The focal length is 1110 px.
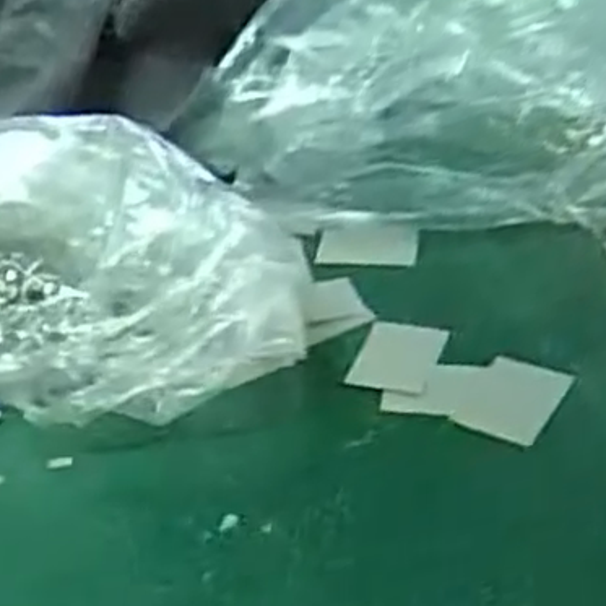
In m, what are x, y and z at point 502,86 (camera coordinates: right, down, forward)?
(0.063, -0.068, 0.369)

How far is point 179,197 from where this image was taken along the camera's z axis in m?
0.327

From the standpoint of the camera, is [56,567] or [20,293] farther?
[20,293]

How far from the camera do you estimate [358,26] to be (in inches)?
15.58

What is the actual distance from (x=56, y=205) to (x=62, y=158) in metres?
0.015

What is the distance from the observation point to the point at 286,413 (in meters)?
0.301

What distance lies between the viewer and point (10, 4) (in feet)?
1.558

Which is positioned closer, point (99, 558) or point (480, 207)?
point (99, 558)

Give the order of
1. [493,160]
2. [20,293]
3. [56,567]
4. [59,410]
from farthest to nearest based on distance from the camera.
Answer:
[493,160] > [20,293] > [59,410] > [56,567]

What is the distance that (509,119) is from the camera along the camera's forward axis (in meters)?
0.371

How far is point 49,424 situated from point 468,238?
0.500 ft

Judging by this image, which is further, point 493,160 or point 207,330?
point 493,160

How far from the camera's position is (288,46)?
0.391m

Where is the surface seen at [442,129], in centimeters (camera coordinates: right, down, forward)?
(4.4, -5.5, 36.8)

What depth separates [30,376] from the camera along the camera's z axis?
1.010 feet

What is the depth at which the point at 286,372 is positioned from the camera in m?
0.318

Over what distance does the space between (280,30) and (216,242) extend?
0.117m

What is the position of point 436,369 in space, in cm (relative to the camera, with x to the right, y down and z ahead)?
(3.7, 1.9, 31.5)

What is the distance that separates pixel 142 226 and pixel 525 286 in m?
0.116

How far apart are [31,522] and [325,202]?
6.31 inches

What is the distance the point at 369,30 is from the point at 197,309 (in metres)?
0.144

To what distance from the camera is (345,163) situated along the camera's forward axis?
1.217ft

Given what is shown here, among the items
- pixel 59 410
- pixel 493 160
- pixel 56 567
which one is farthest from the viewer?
pixel 493 160
